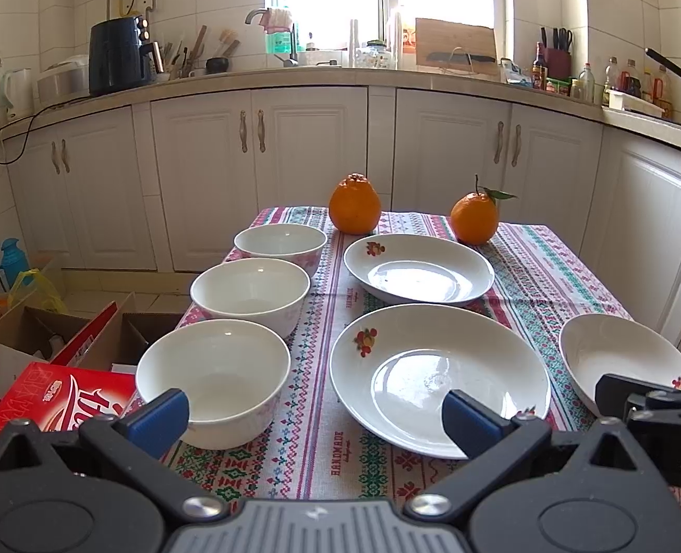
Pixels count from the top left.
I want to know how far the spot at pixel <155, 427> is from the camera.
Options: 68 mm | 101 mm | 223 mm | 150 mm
101 mm
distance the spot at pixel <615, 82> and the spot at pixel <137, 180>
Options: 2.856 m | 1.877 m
1.877 m
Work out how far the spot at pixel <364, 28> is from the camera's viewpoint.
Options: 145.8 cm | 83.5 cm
145.8 cm
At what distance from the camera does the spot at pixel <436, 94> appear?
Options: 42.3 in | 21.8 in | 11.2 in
42.3 in
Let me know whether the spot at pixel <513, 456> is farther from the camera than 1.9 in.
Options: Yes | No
Yes
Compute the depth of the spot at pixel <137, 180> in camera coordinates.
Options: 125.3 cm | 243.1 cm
125.3 cm
